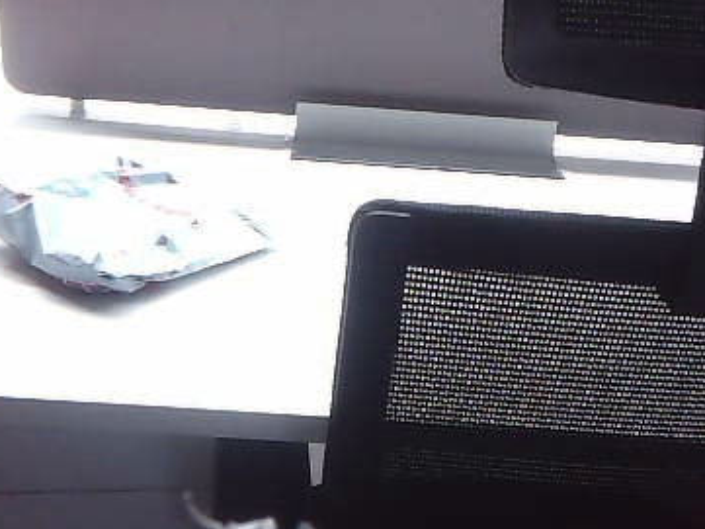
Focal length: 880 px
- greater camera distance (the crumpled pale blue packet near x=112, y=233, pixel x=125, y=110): pixel x=125, y=110
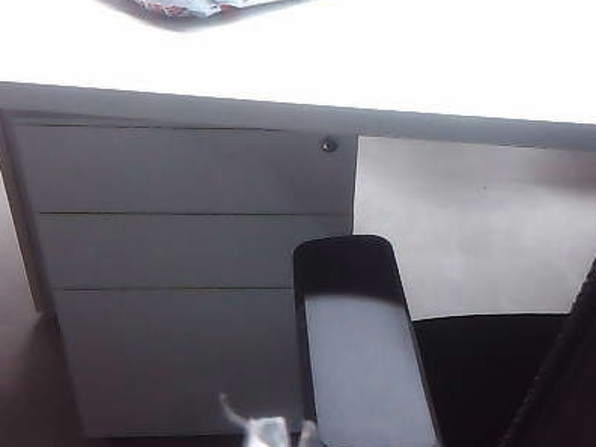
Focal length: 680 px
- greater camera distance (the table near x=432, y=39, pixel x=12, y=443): pixel x=12, y=443
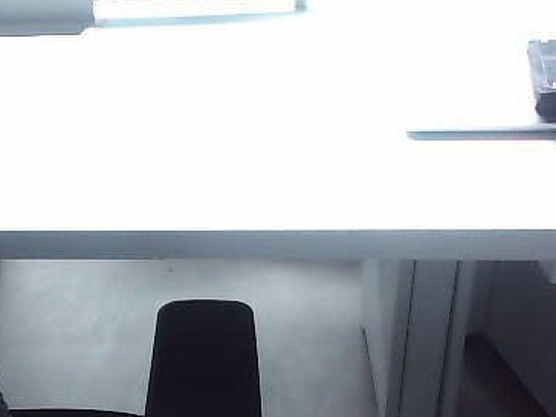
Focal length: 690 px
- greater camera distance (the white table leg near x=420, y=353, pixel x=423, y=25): white table leg near x=420, y=353
